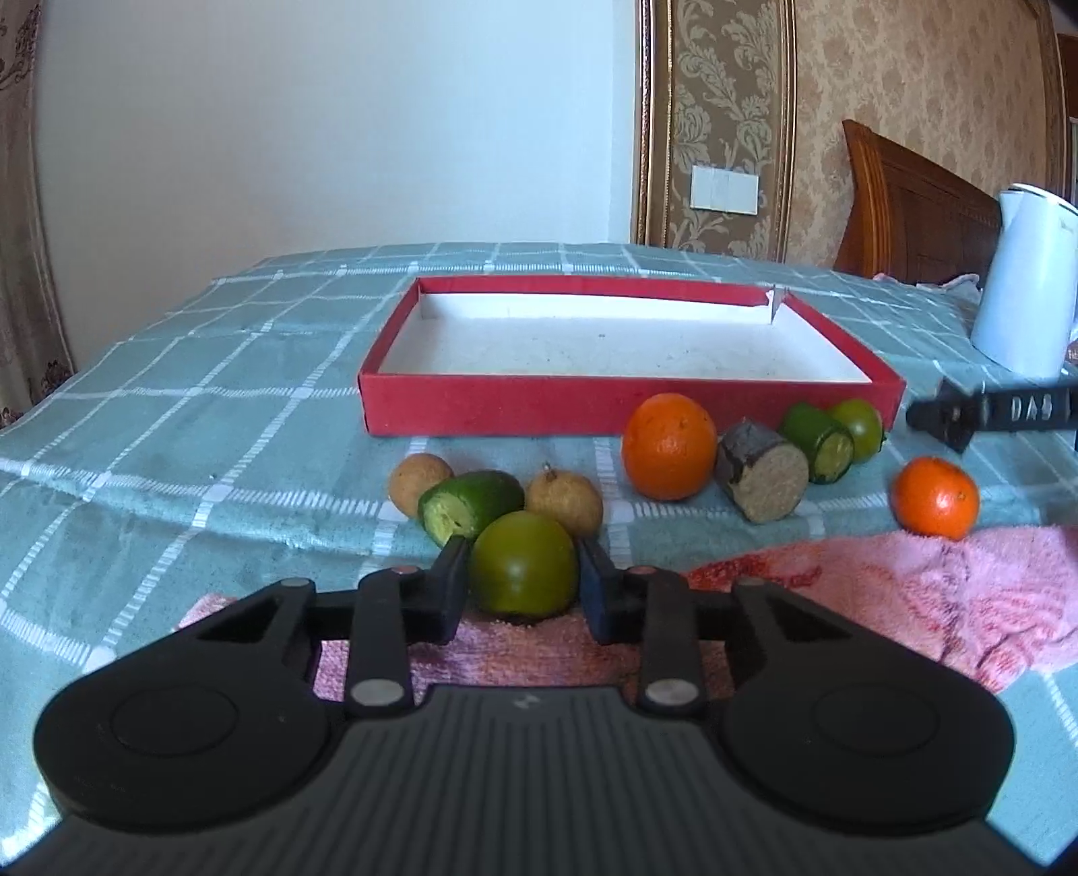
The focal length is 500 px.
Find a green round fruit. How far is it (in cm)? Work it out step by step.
Position in the image: (524, 565)
Endpoints: (520, 511), (526, 620)
Apparent span = √((526 - 520)² + (620 - 511)²) = 109 px
Actual span ≈ 3.2 cm
Distance from the camera = focal length · actual span / apparent span = 500 · 3.2 / 109 = 14.7 cm
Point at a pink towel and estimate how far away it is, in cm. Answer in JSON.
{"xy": [910, 600], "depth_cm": 13.0}
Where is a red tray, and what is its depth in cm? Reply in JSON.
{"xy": [607, 405], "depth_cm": 23.3}
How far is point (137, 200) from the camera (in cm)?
67.5
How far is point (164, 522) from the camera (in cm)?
17.9
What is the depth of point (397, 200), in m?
0.83
